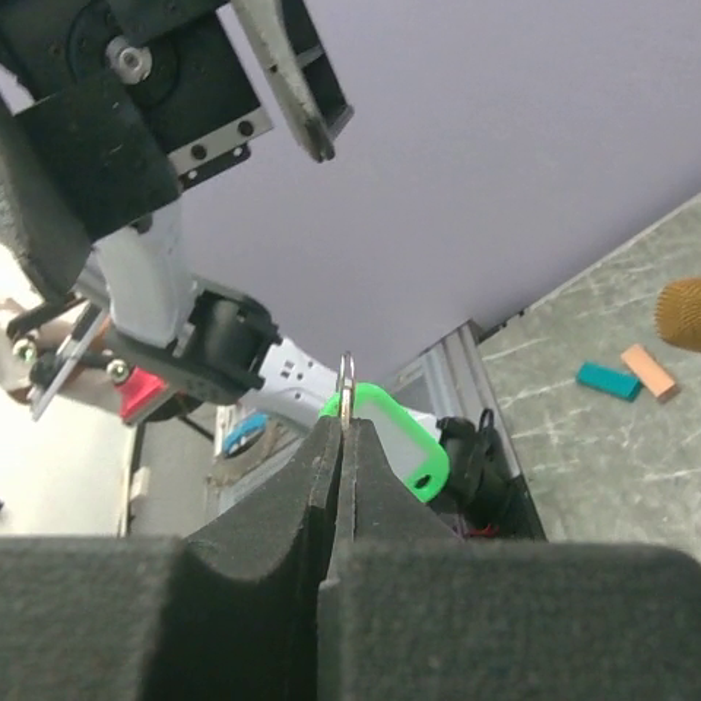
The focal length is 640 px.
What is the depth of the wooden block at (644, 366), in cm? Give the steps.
Physical size ~ 7.5 cm
Edge pixels: (627, 349), (673, 396)
Apparent size = sqrt((673 - 627)**2 + (396 - 349)**2) = 66 px
Distance = focal length * physical size / apparent size = 640 * 7.5 / 66 = 72.7 cm
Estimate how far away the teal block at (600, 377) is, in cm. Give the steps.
Physical size ~ 7.4 cm
Edge pixels: (578, 370), (639, 391)
Apparent size = sqrt((639 - 578)**2 + (391 - 370)**2) = 65 px
Distance = focal length * physical size / apparent size = 640 * 7.4 / 65 = 72.9 cm
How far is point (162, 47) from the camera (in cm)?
22.8
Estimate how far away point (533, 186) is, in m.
0.805
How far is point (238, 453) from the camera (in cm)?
117.6
